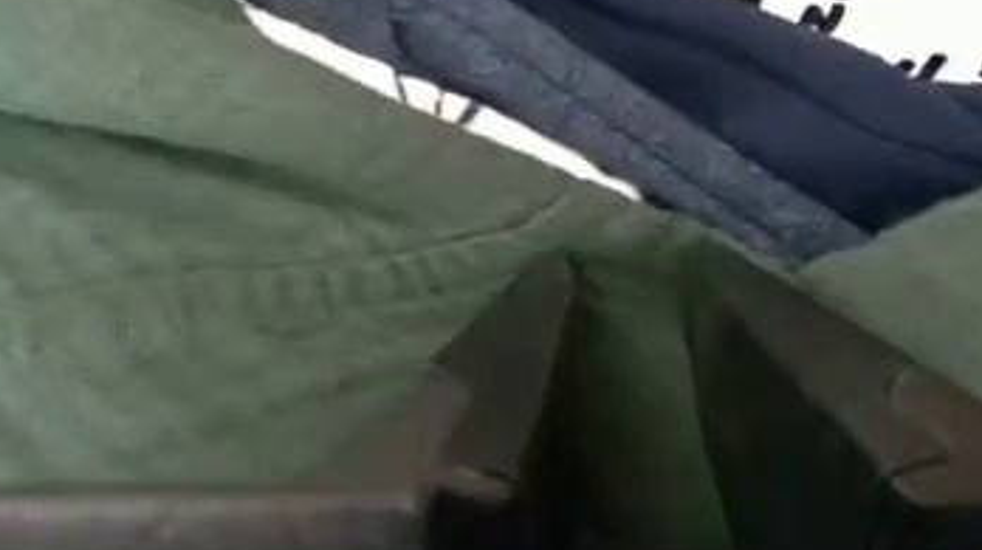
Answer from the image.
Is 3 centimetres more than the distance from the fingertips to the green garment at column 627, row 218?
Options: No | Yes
Yes

